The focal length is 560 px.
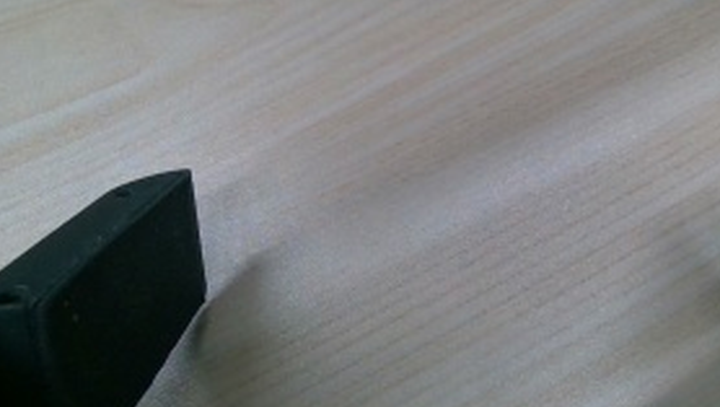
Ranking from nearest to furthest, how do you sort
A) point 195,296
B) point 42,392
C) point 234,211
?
point 42,392, point 195,296, point 234,211

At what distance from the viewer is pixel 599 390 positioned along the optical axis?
0.117 meters

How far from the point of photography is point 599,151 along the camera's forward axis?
13.9 cm

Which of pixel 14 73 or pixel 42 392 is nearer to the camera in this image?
pixel 42 392

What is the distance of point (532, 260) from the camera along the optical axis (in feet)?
0.428

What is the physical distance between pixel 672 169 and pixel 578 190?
0.082 ft

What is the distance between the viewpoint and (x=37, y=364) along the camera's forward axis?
66mm

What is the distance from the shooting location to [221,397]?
12.8cm

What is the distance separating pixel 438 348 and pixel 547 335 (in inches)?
0.95

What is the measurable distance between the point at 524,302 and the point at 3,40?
17.5cm

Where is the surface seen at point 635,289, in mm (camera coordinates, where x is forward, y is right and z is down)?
(124, 63, 20)

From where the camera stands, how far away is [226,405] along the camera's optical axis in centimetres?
12.7

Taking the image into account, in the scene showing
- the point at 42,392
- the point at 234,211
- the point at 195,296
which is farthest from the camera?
the point at 234,211

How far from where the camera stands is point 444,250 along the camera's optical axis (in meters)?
0.134

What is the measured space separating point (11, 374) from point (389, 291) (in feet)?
0.260

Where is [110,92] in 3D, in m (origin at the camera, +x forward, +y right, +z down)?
(0.168, -0.072, -0.033)

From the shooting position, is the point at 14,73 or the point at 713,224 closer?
the point at 713,224

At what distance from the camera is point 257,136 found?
15.5 centimetres

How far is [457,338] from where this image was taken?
0.126m

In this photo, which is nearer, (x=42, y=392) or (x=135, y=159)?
(x=42, y=392)

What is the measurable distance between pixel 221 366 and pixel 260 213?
0.121ft

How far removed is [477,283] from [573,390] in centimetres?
3.0

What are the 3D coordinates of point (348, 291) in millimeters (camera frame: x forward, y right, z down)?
(133, -2, 20)
